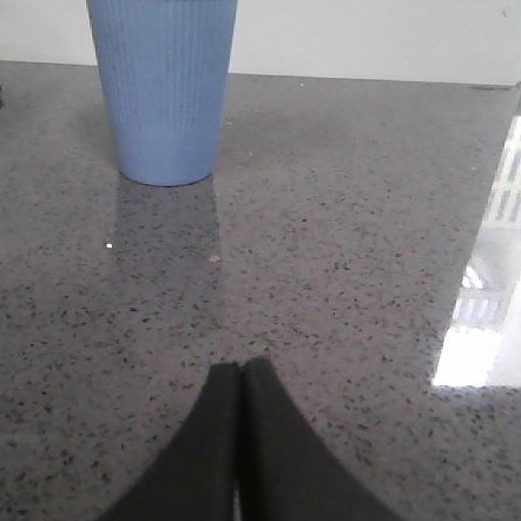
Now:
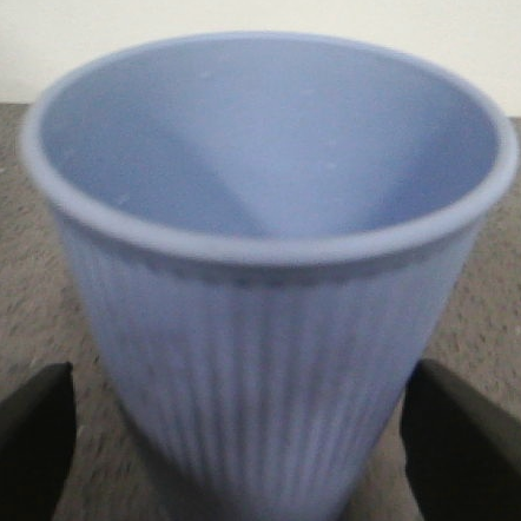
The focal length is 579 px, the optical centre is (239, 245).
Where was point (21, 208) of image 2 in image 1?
[39, 98]
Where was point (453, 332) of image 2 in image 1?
[274, 138]
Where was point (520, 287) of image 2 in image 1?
[316, 127]
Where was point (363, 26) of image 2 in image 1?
[246, 12]
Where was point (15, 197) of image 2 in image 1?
[35, 95]
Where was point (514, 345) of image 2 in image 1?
[304, 142]
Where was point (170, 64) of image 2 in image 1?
out of view
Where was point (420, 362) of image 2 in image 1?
on the gripper
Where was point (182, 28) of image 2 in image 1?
hidden
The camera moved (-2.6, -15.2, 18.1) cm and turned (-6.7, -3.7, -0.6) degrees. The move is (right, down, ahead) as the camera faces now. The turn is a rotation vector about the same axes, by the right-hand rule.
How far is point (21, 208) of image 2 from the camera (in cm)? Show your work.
Same point in image 1: (39, 98)
Lens distortion: small
Corrected for the turn = (39, 98) rotated by (6.7, 3.7, 0.6) degrees = (75, 25)
Parallax in y = 25 − 208 = -183 px
Pixels from centre = 25 − 245 = -220 px
Depth = (focal length × move down − pixels from centre × move ahead) ÷ parallax = (579 × (-15.2) − (-220) × 18.1) ÷ (-183) = (-8800.8 − (-3982)) ÷ (-183) = -4818.8 ÷ (-183) = 26.3 cm
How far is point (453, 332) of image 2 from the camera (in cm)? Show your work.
Same point in image 1: (274, 138)
Lens distortion: small
Corrected for the turn = (274, 138) rotated by (6.7, 3.7, 0.6) degrees = (315, 66)
Parallax in y = 66 − 332 = -266 px
Pixels from centre = 66 − 245 = -179 px
Depth = (focal length × move down − pixels from centre × move ahead) ÷ parallax = (579 × (-15.2) − (-179) × 18.1) ÷ (-266) = (-8800.8 − (-3239.9)) ÷ (-266) = -5560.9 ÷ (-266) = 20.9 cm
